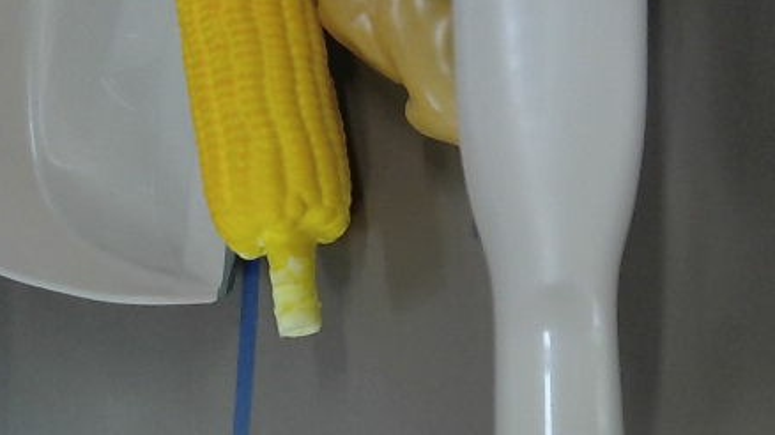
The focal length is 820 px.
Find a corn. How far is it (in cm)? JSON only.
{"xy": [262, 91], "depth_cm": 24.9}
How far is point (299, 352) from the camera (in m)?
0.31
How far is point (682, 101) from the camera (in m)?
0.22
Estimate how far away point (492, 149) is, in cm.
13.9
